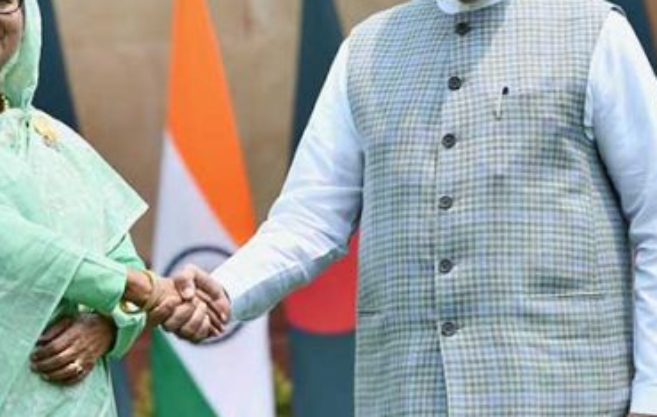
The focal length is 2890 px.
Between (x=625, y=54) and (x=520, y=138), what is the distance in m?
0.24

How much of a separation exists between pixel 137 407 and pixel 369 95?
3649mm

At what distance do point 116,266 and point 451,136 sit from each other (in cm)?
64

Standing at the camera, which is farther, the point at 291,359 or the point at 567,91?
the point at 291,359

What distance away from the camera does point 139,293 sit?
5.17m

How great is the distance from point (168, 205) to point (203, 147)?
0.22m

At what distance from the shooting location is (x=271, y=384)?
8356 millimetres

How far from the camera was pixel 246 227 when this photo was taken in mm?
8305

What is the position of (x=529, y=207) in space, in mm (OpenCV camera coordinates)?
(348, -2, 4979)

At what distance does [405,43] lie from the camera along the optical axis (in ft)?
17.2

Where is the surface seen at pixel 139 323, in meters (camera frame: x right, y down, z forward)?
(-0.35, 0.21, 5.30)

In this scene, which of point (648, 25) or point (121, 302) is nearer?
point (121, 302)

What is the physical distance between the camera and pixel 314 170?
531 cm

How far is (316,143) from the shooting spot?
17.4ft

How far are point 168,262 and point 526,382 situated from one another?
11.3ft

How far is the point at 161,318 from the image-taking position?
5201mm

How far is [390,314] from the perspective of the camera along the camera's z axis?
5064mm

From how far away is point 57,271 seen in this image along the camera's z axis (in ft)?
16.6

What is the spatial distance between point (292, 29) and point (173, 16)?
1.41 feet

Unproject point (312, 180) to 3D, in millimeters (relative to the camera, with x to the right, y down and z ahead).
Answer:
(-29, -51, 5314)
